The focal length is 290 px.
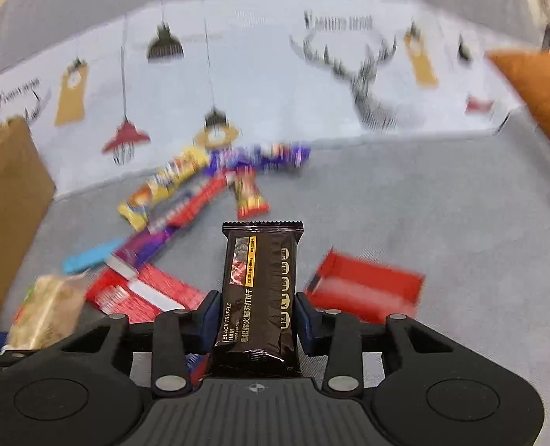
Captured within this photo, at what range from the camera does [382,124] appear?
393mm

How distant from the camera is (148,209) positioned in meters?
0.282

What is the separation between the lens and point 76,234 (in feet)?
0.889

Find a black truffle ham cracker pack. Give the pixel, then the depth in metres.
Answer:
(260, 292), 0.130 metres

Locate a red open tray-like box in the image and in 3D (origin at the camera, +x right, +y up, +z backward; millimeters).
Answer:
(366, 284), at (66, -44, -199)

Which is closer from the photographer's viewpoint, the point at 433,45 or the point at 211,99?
the point at 211,99

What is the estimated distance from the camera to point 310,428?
44mm

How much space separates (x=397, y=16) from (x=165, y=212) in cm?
53.2

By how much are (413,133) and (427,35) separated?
261 mm

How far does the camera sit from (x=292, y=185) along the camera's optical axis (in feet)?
1.003

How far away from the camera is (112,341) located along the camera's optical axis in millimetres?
70

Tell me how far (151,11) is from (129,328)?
50.7cm

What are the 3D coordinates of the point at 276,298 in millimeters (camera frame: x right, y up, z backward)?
(1, -34, -127)

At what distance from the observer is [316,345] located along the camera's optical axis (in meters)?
0.093

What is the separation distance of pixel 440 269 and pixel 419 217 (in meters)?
0.064

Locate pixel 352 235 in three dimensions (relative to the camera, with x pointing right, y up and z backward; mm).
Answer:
(68, -10, -250)

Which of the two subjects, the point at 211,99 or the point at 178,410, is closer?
the point at 178,410

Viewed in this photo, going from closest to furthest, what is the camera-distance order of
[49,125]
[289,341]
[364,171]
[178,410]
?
[178,410]
[289,341]
[364,171]
[49,125]

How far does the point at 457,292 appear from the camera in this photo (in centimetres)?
19.6
